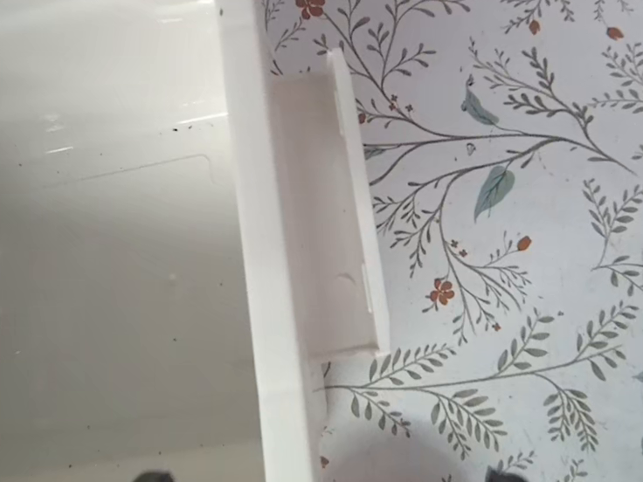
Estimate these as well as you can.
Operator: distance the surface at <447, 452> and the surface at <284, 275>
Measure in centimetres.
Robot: 19.5cm
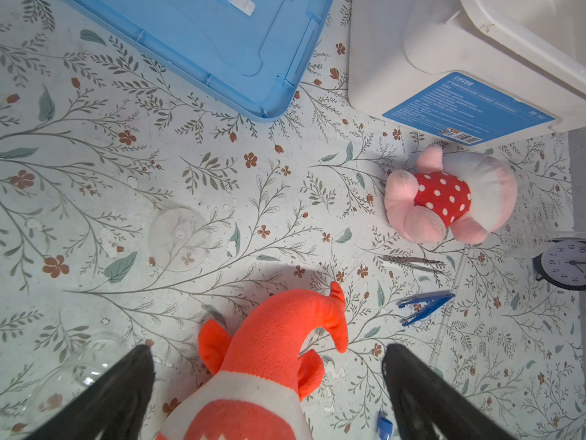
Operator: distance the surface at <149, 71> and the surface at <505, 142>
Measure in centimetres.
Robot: 50.1cm
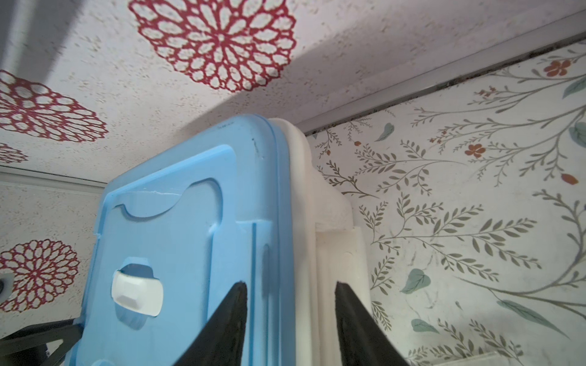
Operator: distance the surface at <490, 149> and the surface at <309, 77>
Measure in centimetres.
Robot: 22.4cm
